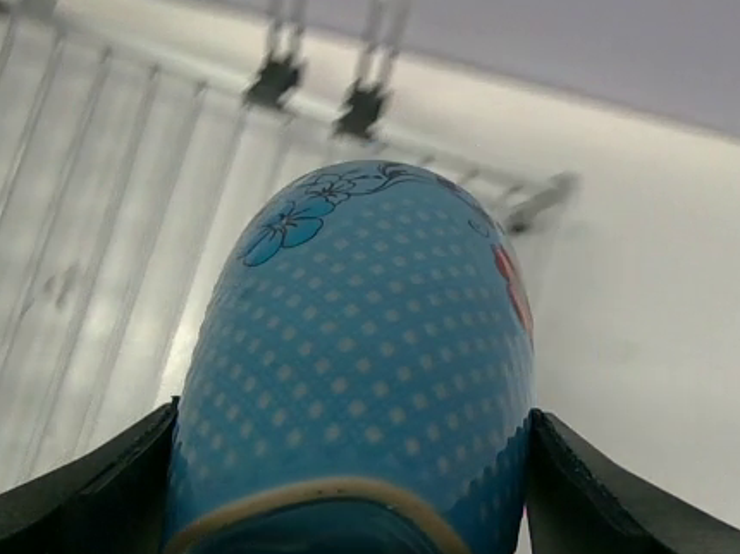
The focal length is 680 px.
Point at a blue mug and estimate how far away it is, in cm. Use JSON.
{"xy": [345, 494], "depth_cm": 9.8}
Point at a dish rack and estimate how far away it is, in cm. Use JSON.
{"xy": [54, 183], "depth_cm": 38.3}
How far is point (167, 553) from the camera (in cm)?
10.7
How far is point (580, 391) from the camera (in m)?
0.416
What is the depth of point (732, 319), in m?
0.433
